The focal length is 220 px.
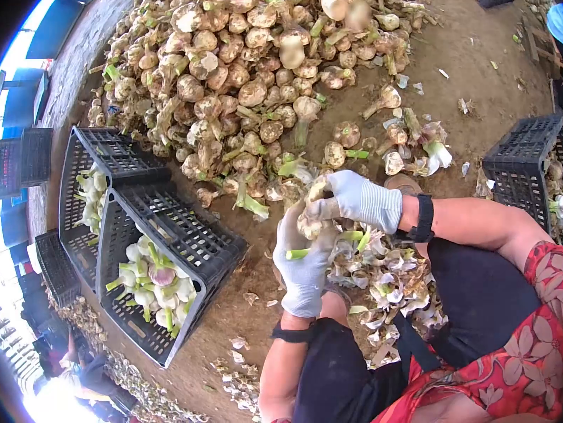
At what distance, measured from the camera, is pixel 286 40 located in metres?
0.307

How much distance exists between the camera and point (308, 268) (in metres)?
0.272

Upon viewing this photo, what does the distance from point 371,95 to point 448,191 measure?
12.08 inches

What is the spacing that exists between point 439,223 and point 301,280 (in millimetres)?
194

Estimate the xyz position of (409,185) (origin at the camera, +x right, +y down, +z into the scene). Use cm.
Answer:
(27.8, -5.6, 41.3)

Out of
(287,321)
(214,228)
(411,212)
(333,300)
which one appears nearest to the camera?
(411,212)

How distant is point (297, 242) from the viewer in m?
0.308

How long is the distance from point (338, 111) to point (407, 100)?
0.177 meters

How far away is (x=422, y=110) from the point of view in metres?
0.396

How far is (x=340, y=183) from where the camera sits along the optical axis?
0.901 feet

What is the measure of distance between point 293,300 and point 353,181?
0.580 ft

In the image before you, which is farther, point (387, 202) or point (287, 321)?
point (287, 321)

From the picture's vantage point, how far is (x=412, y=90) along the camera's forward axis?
0.393 metres

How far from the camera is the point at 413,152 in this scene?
422mm

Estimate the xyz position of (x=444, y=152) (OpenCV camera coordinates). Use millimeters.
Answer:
(360, -132, 370)

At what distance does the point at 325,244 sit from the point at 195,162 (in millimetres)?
329

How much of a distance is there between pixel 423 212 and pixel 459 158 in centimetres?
34.5

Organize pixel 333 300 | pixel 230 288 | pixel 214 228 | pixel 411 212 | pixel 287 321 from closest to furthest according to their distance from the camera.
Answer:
1. pixel 411 212
2. pixel 287 321
3. pixel 333 300
4. pixel 214 228
5. pixel 230 288

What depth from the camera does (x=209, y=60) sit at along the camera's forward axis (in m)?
0.292

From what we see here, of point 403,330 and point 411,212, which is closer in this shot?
point 411,212

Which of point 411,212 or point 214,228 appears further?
point 214,228

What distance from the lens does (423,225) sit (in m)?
0.231

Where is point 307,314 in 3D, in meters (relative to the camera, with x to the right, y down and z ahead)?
(0.035, 0.144, 0.278)
